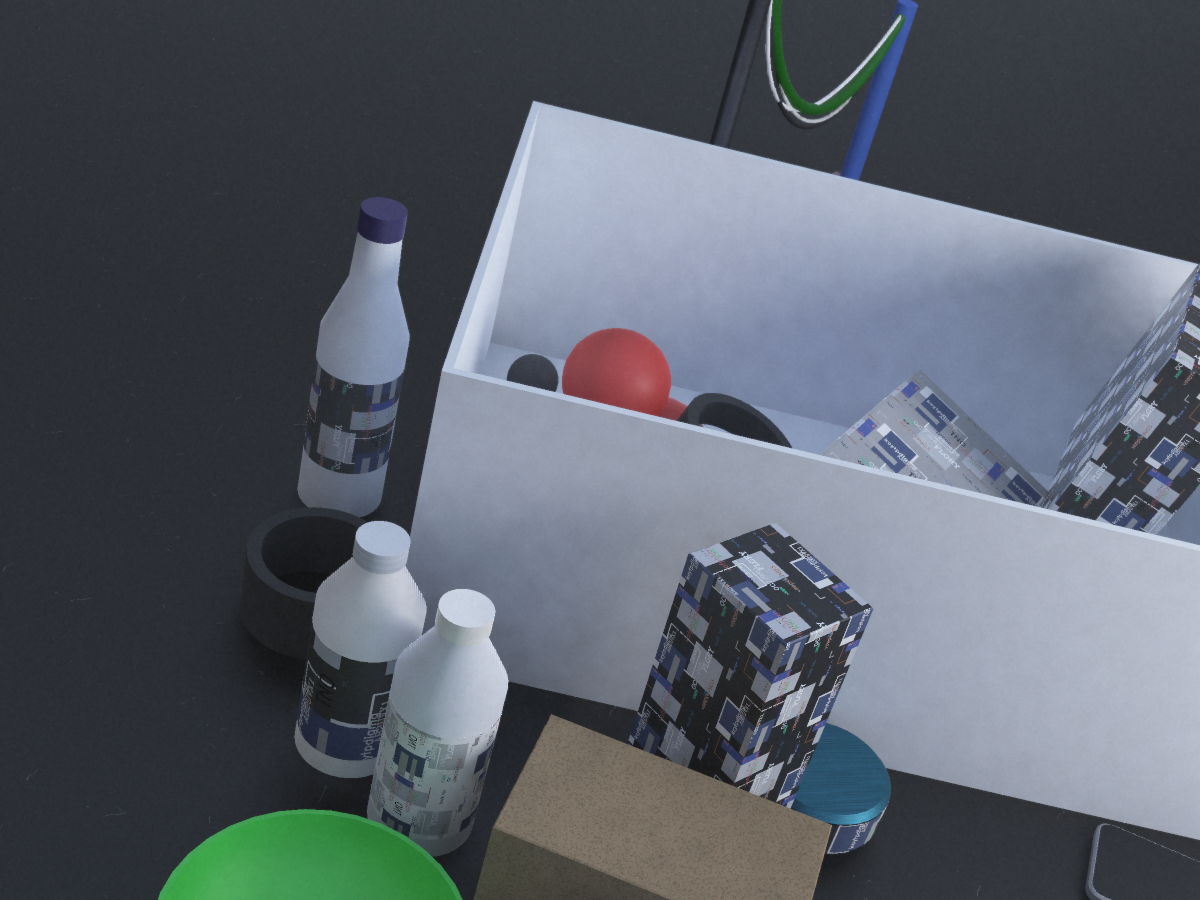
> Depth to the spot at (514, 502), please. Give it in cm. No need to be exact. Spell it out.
Ninety-seven centimetres.
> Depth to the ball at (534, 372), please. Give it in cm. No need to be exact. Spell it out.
One hundred twenty-three centimetres.
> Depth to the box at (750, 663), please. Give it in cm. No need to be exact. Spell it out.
Eighty-six centimetres.
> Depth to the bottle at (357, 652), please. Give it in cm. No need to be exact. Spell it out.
Ninety centimetres.
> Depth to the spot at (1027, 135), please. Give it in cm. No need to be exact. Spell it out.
Two hundred four centimetres.
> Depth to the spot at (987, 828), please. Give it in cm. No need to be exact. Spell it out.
One hundred three centimetres.
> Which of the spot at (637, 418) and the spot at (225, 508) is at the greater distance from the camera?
The spot at (225, 508).
